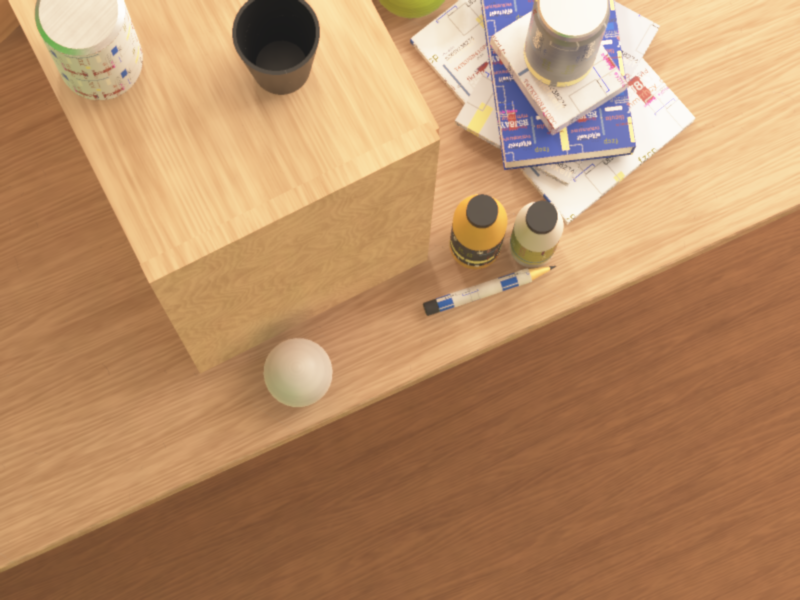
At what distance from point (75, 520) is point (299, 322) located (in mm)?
291

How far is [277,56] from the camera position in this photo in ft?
5.264

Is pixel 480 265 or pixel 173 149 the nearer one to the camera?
pixel 173 149

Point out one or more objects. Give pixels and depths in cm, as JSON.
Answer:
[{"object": "bottle", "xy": [536, 234], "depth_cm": 193.5}, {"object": "ball", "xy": [298, 372], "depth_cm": 195.1}]

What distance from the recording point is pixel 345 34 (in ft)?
5.291

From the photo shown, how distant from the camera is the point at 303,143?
1595 millimetres

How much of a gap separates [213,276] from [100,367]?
0.398m

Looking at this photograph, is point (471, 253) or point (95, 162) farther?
point (471, 253)

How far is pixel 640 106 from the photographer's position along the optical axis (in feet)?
6.760

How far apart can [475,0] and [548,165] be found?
0.624 ft

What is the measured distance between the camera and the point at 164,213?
5.196 feet

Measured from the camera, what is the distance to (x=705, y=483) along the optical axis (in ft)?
9.009

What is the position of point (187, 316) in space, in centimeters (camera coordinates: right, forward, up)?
(-18.2, 174.8, -1.4)

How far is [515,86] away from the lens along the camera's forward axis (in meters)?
2.017

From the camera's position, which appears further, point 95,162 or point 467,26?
point 467,26

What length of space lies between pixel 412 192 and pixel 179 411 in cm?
41.6

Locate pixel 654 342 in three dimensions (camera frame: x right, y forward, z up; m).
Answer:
(0.346, 2.782, -0.058)

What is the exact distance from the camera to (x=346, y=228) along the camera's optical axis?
173.0cm
